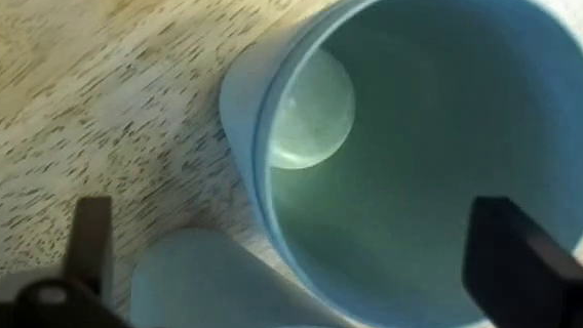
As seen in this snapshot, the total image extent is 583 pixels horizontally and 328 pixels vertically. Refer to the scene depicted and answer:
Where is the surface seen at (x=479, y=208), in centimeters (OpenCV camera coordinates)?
(3.8, 0.9, 16.6)

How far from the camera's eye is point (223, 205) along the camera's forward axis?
0.332 meters

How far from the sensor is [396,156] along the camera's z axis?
29.5cm

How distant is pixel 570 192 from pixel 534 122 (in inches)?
0.90

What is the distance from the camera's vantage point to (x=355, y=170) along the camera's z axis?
0.311m

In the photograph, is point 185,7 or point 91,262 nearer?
point 91,262

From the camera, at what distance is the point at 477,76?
0.248 m

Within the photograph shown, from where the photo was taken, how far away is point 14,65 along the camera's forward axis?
11.29 inches

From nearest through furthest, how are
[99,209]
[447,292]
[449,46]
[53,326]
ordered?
[53,326]
[99,209]
[447,292]
[449,46]

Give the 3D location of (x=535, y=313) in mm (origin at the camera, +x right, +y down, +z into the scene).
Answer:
(42, 26, 145)

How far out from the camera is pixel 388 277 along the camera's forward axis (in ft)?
0.816

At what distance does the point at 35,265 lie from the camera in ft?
1.022

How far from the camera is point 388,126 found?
303 mm

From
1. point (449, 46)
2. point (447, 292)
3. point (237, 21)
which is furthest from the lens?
point (237, 21)

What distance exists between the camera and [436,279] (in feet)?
0.794

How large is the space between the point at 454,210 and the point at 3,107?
0.174 meters

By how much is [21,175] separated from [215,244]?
85 mm

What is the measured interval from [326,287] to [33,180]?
0.142 m

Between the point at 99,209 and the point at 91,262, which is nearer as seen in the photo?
the point at 91,262

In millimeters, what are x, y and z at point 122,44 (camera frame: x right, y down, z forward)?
(-69, -49, 299)

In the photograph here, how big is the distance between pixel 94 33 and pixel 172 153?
0.061 metres

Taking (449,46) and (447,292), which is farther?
(449,46)

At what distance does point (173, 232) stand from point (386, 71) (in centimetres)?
11.3
